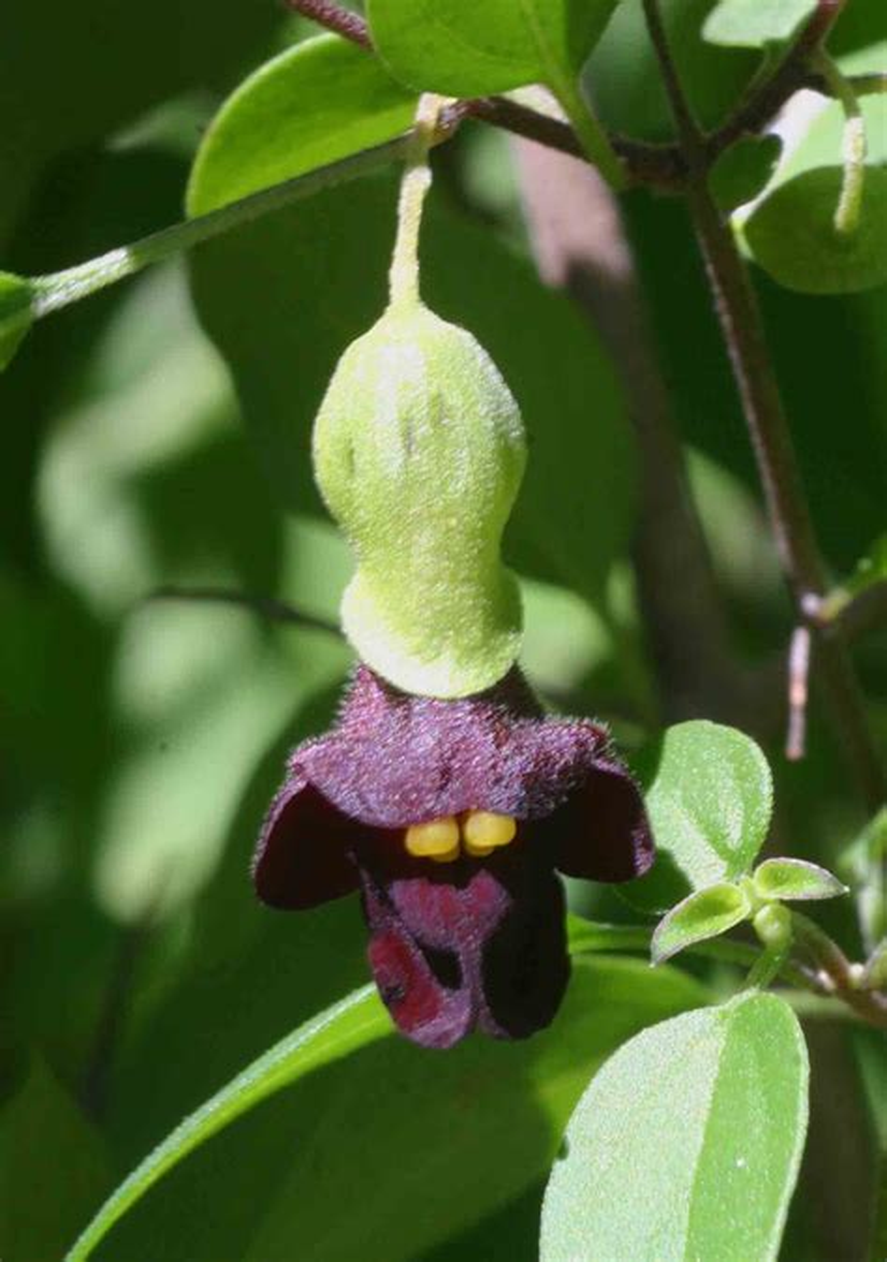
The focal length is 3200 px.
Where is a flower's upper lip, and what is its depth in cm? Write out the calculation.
Position in the image: (448, 757)
Edges: (290, 764), (605, 749)
Size in the image = √((605 − 290)² + (764 − 749)²) = 315 px
Real size ≈ 1.0 cm
Depth = focal length × real size / size in the image = 3200 × 1.0 / 315 = 10.2 cm
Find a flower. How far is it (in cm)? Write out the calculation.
Position in the image: (455, 845)
Edges: (298, 748), (564, 920)
Size in the image = √((564 − 298)² + (920 − 748)²) = 317 px
Real size ≈ 1.1 cm
Depth = focal length × real size / size in the image = 3200 × 1.1 / 317 = 11.1 cm
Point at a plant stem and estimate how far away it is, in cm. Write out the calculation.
Position in the image: (204, 227)
Edges: (32, 306), (410, 141)
Size in the image = √((410 − 32)² + (306 − 141)²) = 412 px
Real size ≈ 1.4 cm
Depth = focal length × real size / size in the image = 3200 × 1.4 / 412 = 10.9 cm
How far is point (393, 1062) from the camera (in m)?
0.12
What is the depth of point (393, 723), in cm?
10.8
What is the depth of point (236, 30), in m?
0.16
